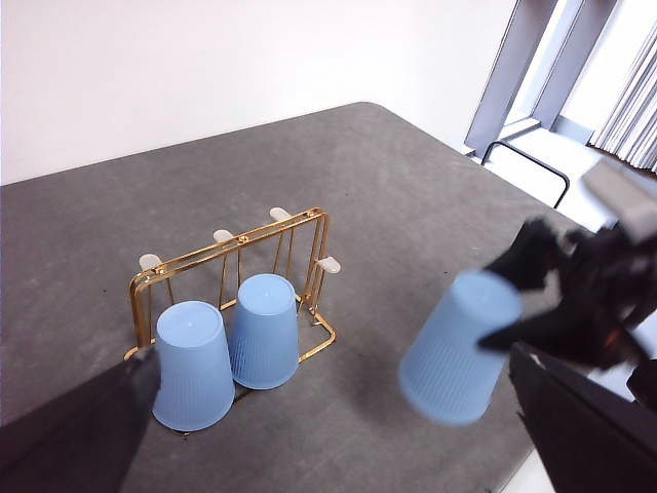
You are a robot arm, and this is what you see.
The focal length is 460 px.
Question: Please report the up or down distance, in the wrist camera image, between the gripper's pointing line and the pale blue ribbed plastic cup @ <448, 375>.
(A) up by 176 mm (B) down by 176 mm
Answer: (B) down by 176 mm

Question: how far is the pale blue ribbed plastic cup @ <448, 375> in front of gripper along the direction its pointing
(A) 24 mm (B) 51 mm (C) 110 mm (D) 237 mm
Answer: (D) 237 mm

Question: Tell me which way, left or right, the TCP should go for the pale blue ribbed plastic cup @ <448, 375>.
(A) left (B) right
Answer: (B) right

